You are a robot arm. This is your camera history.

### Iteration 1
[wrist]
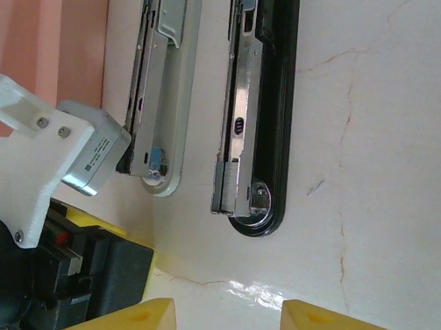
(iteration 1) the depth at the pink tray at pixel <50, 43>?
0.342 m


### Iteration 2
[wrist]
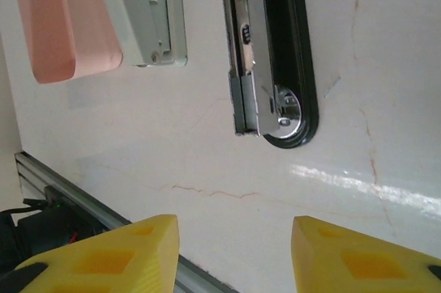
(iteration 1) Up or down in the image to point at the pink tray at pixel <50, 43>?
Up

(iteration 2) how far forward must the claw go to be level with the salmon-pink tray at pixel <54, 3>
0.294 m

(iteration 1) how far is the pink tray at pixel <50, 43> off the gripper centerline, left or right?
Left 0.178 m

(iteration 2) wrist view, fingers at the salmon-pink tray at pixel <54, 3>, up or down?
Up

